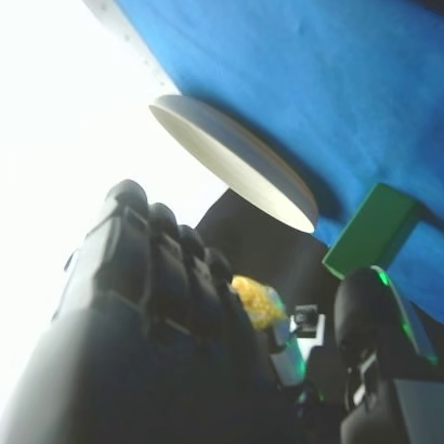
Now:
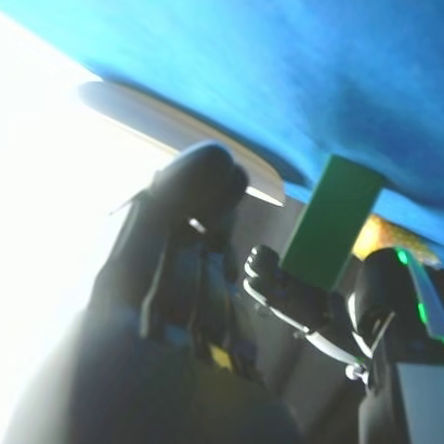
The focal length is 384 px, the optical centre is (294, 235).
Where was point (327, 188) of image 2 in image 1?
[379, 208]
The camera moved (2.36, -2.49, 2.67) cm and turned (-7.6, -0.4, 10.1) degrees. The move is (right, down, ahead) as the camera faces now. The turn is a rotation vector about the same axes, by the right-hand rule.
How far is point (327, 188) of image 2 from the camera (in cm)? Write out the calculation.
Match in image 1: (379, 208)
Lens distortion: small
With the camera's turn undone = (379, 208) rotated by (7.6, 0.4, -10.1) degrees = (373, 141)
Shift in y = 141 - 188 = -47 px
Pixels from centre = 141 - 235 = -94 px
Depth = (focal length × move down - pixels from centre × move ahead) / shift = (384 × (-2.49) - (-94) × 2.67) / (-47) = (-956.16 - (-250.98)) / (-47) = -705.18 / (-47) = 15.0 cm
